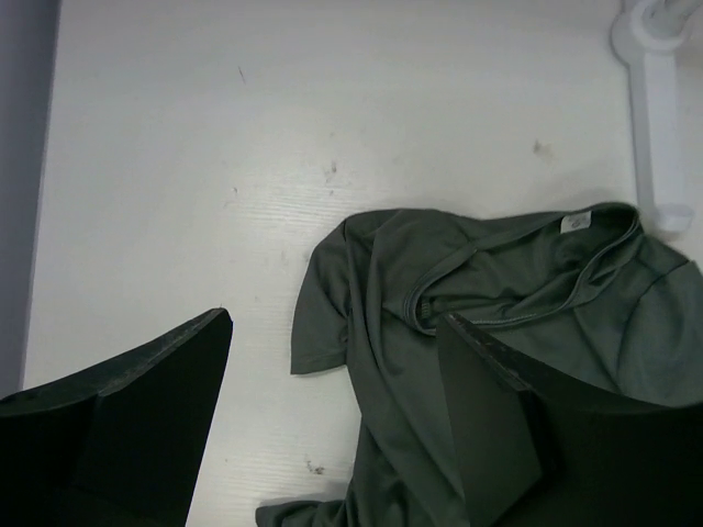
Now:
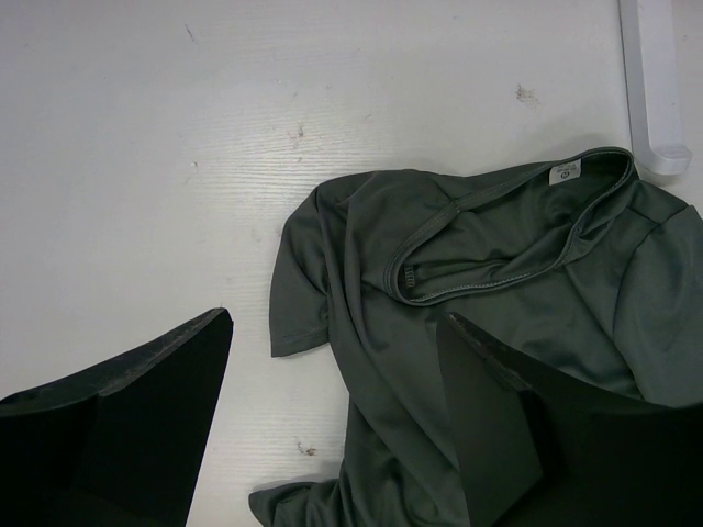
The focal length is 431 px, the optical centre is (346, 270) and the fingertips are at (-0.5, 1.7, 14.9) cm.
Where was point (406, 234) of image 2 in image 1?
[426, 268]
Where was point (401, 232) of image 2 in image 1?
[421, 265]
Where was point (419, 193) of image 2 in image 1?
[439, 231]
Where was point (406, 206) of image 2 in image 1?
[428, 243]
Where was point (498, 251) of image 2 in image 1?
[510, 291]
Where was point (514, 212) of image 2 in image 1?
[527, 255]
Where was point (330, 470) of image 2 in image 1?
[336, 490]
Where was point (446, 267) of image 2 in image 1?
[461, 301]
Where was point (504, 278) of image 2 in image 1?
[515, 316]
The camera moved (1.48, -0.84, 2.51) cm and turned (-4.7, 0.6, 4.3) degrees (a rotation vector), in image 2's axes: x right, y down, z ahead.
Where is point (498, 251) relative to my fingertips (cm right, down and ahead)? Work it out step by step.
In image 1: (510, 291)
Lens distortion: small
Corrected for the turn = (510, 291) rotated by (4.7, -0.6, -4.3) degrees = (505, 243)
Parallax in y = 243 - 251 = -8 px, too small to triangulate
Estimated depth ≈ 35.4 cm
Right of the camera = (x - centre x) · depth / focal length = (498 - 346) · 35.4 / 431 = 12.5 cm
Down from the camera = (y - centre y) · depth / focal length = (251 - 270) · 35.4 / 431 = -1.6 cm
Offset = (right, down, depth) - fingertips = (12.5, -1.6, 35.4) - (-0.5, 1.7, 14.9) = (13.0, -3.3, 20.5) cm
Between the fingers? no
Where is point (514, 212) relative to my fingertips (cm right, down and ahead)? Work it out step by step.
In image 1: (527, 255)
Lens distortion: small
Corrected for the turn = (527, 255) rotated by (4.7, -0.6, -4.3) degrees = (520, 206)
Parallax in x = 520 - 514 = 6 px, too small to triangulate
Estimated depth ≈ 35.7 cm
Right of the camera = (x - centre x) · depth / focal length = (514 - 346) · 35.7 / 431 = 13.9 cm
Down from the camera = (y - centre y) · depth / focal length = (212 - 270) · 35.7 / 431 = -4.8 cm
Offset = (right, down, depth) - fingertips = (13.9, -4.8, 35.7) - (-0.5, 1.7, 14.9) = (14.4, -6.5, 20.8) cm
Between the fingers? no
